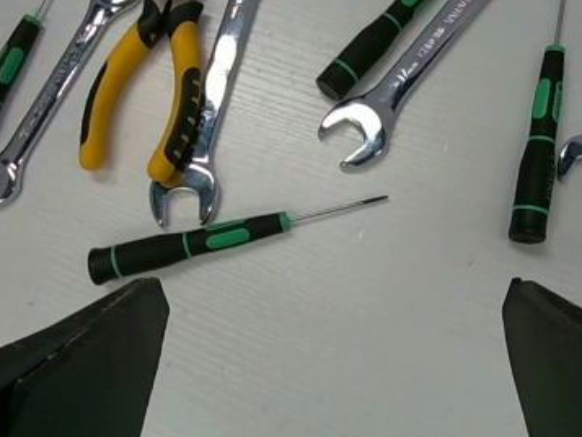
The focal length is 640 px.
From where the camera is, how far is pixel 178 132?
0.312 metres

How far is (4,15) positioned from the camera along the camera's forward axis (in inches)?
14.14

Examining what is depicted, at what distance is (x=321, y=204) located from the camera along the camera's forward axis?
31.3cm

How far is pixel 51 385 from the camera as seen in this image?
0.310 feet

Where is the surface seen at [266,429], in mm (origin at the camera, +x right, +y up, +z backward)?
(-11, -97, -298)

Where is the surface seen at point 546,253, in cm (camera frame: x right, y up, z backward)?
(11.9, -1.6, -29.1)

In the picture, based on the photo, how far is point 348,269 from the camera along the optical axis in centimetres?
30.5

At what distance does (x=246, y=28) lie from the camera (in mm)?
333

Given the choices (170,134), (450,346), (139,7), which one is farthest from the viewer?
(139,7)

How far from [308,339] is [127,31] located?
0.181 metres

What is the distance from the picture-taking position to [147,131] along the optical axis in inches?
13.12

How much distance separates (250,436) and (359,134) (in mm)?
152

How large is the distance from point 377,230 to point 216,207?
0.080m

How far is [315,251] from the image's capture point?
1.014 ft

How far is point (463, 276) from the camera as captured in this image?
29.6 centimetres

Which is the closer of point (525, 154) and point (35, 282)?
point (525, 154)

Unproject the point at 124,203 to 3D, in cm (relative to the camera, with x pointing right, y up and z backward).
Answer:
(-8.3, 0.8, -32.8)

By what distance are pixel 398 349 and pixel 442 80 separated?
133 mm

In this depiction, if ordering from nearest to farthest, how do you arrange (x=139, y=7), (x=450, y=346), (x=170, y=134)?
(x=450, y=346) → (x=170, y=134) → (x=139, y=7)

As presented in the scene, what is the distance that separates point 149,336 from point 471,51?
0.237 m

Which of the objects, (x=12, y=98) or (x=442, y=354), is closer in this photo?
(x=442, y=354)

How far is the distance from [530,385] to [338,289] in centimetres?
18.0

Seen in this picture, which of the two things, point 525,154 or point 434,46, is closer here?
point 525,154
